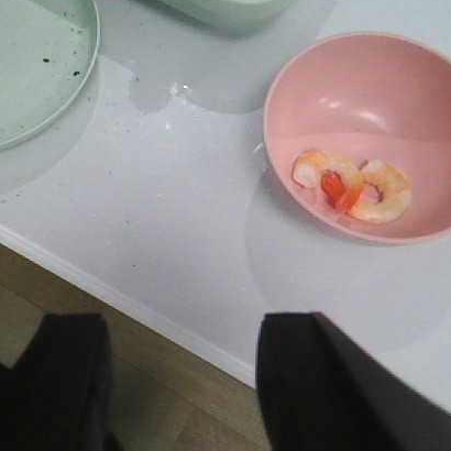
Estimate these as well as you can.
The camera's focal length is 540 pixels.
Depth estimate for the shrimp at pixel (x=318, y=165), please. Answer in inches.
approx. 13.5 in
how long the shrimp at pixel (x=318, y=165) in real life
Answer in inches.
approx. 1.7 in
